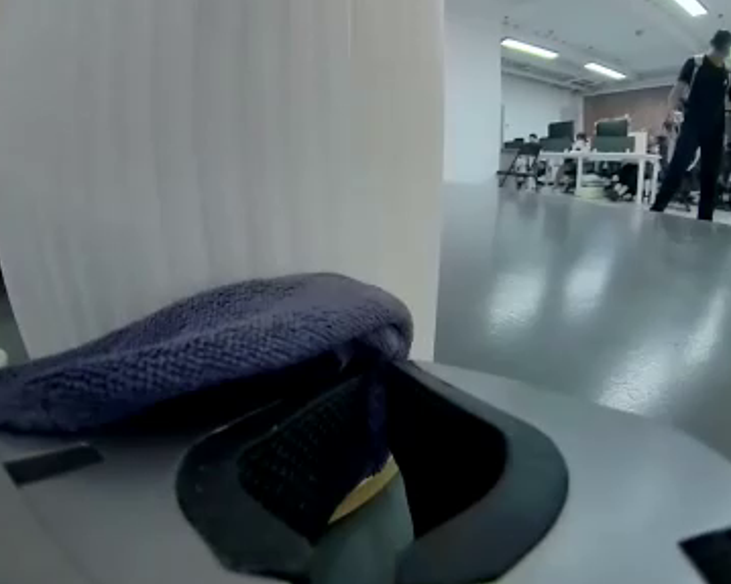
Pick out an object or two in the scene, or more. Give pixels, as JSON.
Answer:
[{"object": "cloth", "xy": [190, 342]}]

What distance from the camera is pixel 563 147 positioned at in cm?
466.3

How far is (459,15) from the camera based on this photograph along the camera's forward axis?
2.76m

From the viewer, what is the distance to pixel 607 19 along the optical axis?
2639 millimetres

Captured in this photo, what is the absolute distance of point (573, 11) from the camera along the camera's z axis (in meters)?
2.68

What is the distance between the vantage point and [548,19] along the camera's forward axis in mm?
3088

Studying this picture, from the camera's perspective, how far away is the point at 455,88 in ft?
10.37

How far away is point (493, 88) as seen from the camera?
128.85 inches

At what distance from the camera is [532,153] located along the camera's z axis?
128.50 inches
